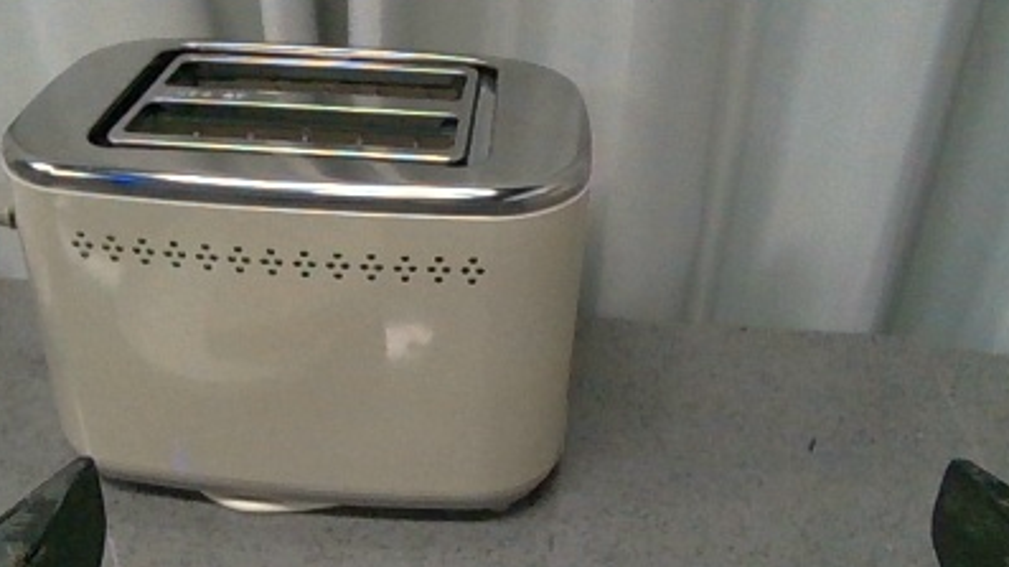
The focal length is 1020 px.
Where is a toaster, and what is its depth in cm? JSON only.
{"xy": [303, 258], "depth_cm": 40.2}
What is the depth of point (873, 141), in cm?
56.5
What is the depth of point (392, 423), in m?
0.443
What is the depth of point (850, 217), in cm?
59.3
